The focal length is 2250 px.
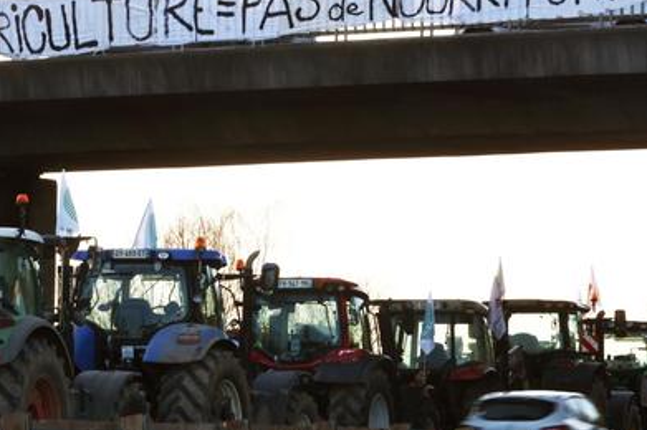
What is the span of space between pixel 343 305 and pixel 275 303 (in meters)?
0.85

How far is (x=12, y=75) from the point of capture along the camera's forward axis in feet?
125

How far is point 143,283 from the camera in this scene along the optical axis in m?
23.5

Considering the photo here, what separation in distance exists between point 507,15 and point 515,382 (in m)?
6.62

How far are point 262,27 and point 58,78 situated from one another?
3.58 meters

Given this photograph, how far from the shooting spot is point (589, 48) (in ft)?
114

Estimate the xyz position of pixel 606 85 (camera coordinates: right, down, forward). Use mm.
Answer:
(4485, -2059, 35745)

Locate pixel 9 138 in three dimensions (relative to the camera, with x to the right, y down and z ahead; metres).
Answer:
(-5.58, -1.36, 39.87)

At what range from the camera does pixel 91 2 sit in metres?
38.2

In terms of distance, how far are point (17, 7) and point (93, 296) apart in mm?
16340

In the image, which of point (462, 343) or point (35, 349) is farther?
point (462, 343)

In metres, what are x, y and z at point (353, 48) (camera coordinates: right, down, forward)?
(0.48, -2.67, 36.16)

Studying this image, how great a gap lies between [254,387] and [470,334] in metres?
7.03

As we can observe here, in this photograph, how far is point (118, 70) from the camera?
123 feet

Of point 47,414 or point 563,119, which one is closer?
point 47,414

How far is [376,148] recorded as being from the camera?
38.7 metres

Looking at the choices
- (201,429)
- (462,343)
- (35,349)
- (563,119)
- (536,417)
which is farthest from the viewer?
(563,119)

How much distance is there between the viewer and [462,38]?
35496mm

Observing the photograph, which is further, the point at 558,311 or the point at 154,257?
the point at 558,311

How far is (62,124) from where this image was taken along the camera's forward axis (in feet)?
130

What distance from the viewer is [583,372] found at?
31.5 m

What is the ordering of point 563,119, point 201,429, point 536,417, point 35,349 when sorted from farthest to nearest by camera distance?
point 563,119 → point 536,417 → point 35,349 → point 201,429

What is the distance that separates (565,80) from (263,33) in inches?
207
